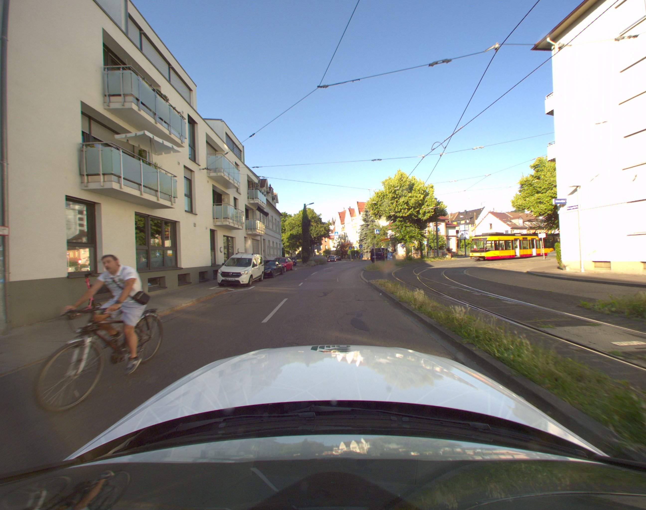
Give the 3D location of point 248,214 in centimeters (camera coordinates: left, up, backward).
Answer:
(826, 407, -2533)

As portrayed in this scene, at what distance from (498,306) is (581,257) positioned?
11.5 m

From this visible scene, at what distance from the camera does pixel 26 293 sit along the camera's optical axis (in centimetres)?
598

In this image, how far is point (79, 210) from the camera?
7637 mm

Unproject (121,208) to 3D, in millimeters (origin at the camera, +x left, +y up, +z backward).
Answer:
(7614, 1639, -8927)

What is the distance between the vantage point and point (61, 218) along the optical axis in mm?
6878

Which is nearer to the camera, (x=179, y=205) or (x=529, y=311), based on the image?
(x=529, y=311)

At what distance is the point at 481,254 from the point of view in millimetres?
29280

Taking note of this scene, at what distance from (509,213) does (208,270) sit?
295 feet

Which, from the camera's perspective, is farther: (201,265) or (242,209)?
(242,209)

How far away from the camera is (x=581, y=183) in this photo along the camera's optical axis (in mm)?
12787

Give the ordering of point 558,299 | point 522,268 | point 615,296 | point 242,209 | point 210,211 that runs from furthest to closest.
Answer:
point 242,209, point 522,268, point 210,211, point 558,299, point 615,296

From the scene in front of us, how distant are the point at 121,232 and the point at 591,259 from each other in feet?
71.1

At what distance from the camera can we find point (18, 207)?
5913mm

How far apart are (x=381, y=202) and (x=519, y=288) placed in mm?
24026

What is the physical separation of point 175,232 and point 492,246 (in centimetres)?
3215

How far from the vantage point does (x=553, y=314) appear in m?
5.37

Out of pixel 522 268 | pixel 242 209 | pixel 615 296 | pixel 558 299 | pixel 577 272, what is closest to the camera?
pixel 615 296

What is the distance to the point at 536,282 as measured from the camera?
1037cm

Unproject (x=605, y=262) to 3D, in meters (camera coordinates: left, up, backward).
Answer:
(-13.88, -0.41, -12.06)

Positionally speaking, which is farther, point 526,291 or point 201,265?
point 201,265

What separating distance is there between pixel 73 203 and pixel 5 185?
165 centimetres

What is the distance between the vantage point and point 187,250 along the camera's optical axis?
12920 mm
